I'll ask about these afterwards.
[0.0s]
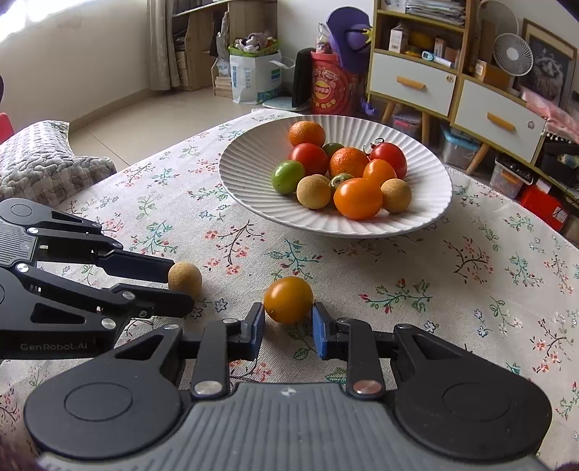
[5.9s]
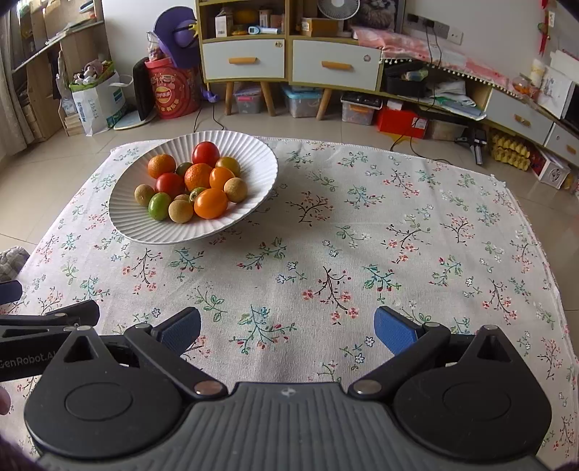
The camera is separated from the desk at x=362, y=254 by 27.3 centimetres.
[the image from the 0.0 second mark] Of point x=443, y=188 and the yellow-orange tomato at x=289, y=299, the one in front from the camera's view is the yellow-orange tomato at x=289, y=299.
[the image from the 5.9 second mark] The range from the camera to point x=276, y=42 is 85.1 centimetres.
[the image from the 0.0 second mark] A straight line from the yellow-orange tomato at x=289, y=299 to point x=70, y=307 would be 10.6 centimetres long.
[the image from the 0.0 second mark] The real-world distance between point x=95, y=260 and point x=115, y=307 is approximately 5.3 centimetres.
